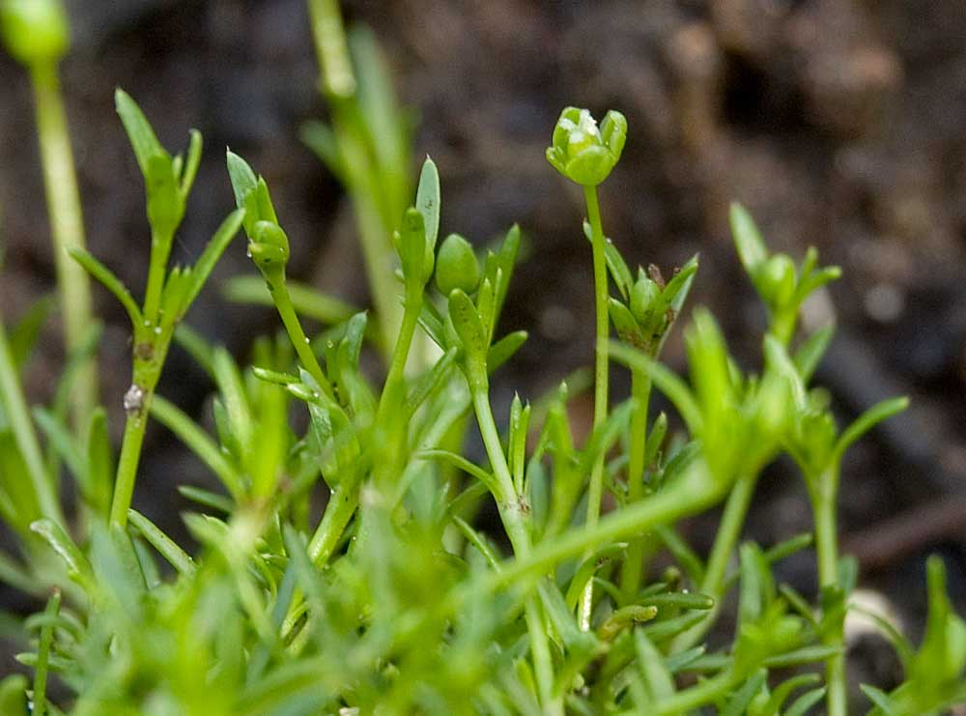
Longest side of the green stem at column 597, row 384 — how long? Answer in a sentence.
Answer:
I make the green stem at column 597, row 384 about 0.016 metres.
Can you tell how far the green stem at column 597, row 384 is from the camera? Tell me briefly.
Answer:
Around 0.062 metres.
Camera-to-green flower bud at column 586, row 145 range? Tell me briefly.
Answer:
0.060 metres.
